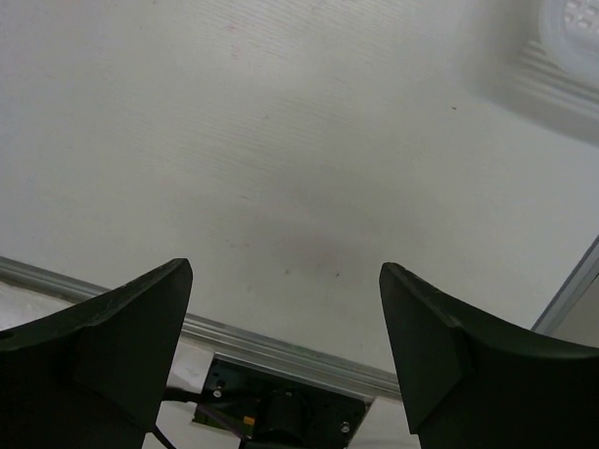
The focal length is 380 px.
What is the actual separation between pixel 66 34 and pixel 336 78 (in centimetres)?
22.6

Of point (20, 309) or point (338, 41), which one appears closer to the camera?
point (338, 41)

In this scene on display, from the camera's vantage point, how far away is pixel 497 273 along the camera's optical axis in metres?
0.379

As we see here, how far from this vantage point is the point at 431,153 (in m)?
0.333

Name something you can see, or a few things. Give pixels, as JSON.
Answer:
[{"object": "white mesh basket", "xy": [580, 16]}]

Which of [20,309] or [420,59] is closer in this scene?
[420,59]

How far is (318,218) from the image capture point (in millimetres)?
371

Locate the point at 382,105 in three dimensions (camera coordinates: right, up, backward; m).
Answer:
(0.069, 0.100, -0.321)

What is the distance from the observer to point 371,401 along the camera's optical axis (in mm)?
466

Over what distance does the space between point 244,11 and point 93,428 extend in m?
0.309

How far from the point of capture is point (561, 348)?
0.213 ft

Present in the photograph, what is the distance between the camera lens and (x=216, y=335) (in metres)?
0.427

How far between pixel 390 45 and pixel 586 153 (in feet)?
0.623

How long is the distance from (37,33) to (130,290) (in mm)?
322

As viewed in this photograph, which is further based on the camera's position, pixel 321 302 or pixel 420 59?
pixel 321 302

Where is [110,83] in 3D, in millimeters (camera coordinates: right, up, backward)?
(-163, 121, -328)

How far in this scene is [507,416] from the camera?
62 mm

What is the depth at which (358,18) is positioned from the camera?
0.970 feet
